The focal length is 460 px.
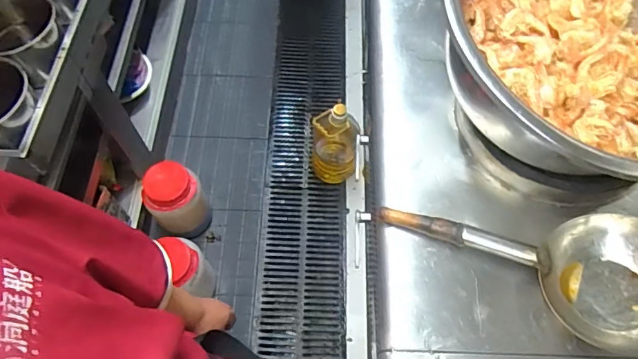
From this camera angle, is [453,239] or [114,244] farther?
[453,239]

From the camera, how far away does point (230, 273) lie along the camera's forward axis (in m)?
1.56

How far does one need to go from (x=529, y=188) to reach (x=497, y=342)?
0.26 meters

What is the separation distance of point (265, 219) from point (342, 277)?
1.098 ft

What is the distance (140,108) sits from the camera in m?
1.67

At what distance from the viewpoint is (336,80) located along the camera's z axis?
198.2cm

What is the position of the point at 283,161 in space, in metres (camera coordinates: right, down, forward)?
(-0.135, -0.069, 1.760)

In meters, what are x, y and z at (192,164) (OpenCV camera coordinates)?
(-0.471, -0.055, 1.725)

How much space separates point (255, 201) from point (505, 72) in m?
1.12

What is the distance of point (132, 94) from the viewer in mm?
1568

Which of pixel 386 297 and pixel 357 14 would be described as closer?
pixel 386 297

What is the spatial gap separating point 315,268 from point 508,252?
95.9 centimetres

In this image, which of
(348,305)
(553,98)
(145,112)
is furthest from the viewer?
(145,112)

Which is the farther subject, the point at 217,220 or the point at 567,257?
the point at 217,220

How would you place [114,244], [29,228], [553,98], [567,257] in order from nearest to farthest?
[29,228], [114,244], [553,98], [567,257]

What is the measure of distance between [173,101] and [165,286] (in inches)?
59.40

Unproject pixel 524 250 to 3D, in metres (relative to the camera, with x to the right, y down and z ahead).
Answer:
(0.307, 0.107, 0.694)

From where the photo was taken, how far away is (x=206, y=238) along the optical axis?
1.62 meters

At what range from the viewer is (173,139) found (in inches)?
70.40

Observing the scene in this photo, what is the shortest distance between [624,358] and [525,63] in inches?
18.09

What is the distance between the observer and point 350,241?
1602 mm

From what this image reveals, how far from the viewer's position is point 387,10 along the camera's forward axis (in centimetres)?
117.4

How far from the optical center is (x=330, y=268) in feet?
5.19
